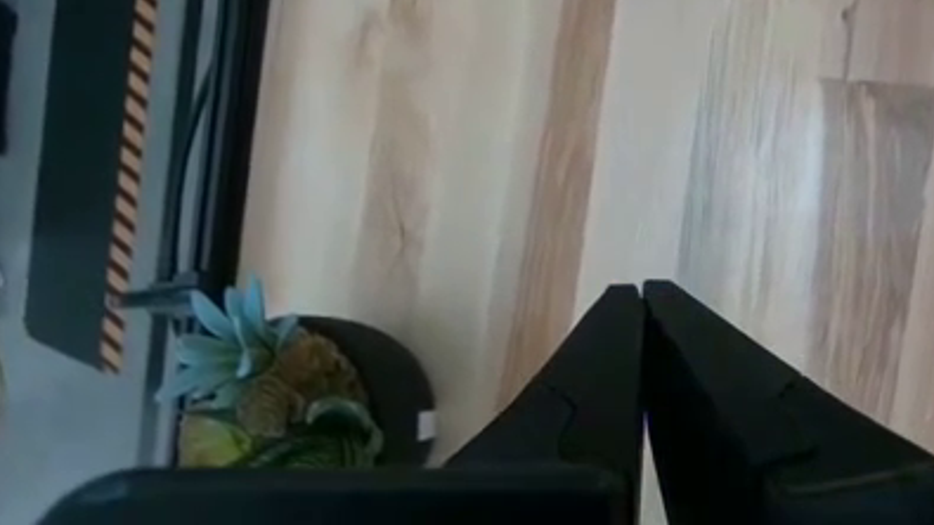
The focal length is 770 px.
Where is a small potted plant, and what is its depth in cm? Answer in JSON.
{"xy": [303, 389], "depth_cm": 29.3}
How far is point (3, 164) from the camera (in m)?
2.373
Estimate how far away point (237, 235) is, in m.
0.449
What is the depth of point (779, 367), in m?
0.077
